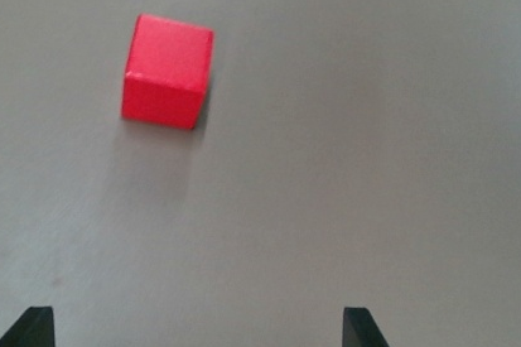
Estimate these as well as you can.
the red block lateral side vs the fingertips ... left
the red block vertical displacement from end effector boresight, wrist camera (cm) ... up 10
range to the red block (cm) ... 29
